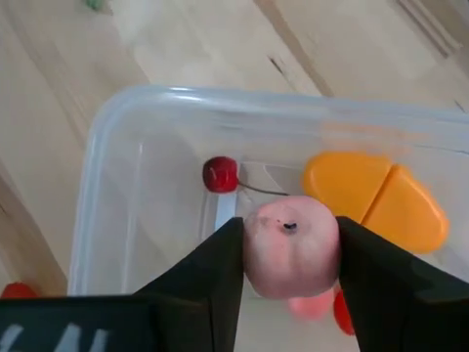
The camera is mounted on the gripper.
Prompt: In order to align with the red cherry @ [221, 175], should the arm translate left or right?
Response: left

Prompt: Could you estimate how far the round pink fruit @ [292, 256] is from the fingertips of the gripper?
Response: approx. 2.2 cm

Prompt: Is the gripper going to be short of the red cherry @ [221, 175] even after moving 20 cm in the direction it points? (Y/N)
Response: N

